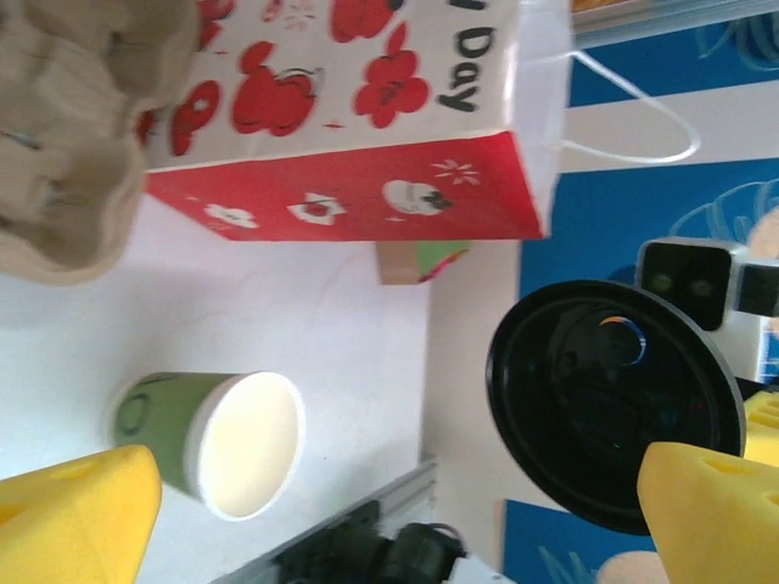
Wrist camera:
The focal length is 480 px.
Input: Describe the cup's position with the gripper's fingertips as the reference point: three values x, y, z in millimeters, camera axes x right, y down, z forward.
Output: -106, 57, 210
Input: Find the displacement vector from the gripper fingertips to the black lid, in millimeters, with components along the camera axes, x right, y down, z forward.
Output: 78, -5, 85
